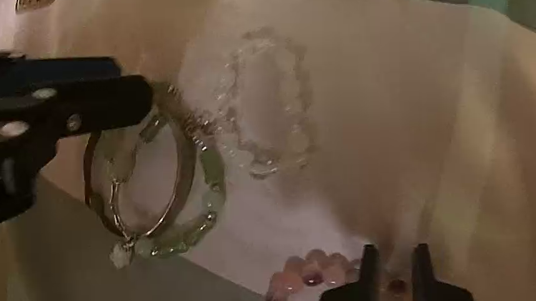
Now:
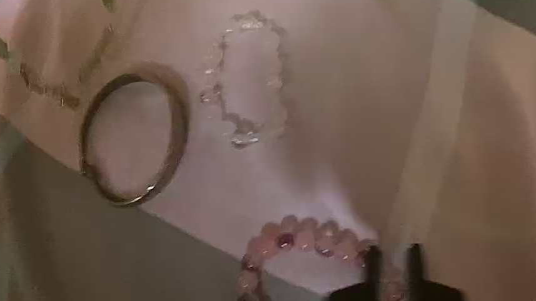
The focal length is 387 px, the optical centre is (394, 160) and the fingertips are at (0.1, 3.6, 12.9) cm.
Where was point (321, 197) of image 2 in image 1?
[347, 229]
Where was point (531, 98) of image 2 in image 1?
out of view
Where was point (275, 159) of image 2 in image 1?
[297, 190]
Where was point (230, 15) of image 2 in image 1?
[241, 33]
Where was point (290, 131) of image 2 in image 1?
[312, 159]
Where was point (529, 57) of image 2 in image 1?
out of view
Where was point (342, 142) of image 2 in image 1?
[367, 168]
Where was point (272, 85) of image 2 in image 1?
[291, 110]
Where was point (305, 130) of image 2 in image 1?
[328, 157]
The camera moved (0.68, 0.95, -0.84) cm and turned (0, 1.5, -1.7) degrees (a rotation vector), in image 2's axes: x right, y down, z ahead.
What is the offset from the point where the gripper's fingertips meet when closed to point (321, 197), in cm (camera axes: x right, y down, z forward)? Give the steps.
Same point in image 1: (347, 229)
Lens distortion: small
Without the rotation = (347, 229) rotated by (0, -1.5, 1.7) degrees = (335, 228)
Parallax in y = 228 - 197 = 31 px
Pixels from centre = 228 - 160 = 68 px
Depth = (focal length * move down - pixels from centre * move ahead) / parallax = (387 * 0.95 - 68 * (-0.84)) / 31 = (367.65 - (-57.12)) / 31 = 424.77 / 31 = 13.7 cm
Right of the camera = (x - centre x) * depth / focal length = (321 - 394) * 13.7 / 387 = -2.6 cm
Down from the camera = (y - centre y) * depth / focal length = (197 - 160) * 13.7 / 387 = 1.3 cm
Offset = (right, down, depth) - fingertips = (-2.6, 1.3, 13.7) - (0.1, 3.6, 12.9) = (-2.7, -2.3, 0.8) cm
Is that point where the fingertips would close? no
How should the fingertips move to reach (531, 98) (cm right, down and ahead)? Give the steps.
Same point in image 1: out of view, so can't triangulate
Depth: about 14.6 cm
Right of the camera: about 5.5 cm
Down from the camera: about -2.5 cm
Offset = (right, down, depth) - fingertips = (5.5, -2.5, 14.6) - (0.1, 3.6, 12.9) = (5.4, -6.1, 1.7) cm
Is that point where the fingertips would close? no
